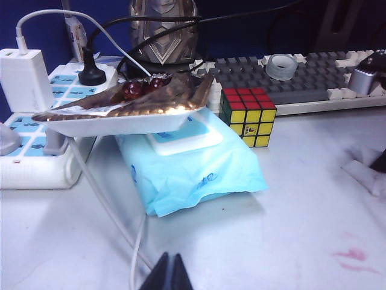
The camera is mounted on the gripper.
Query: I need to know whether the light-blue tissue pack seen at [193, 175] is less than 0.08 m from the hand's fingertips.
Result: no
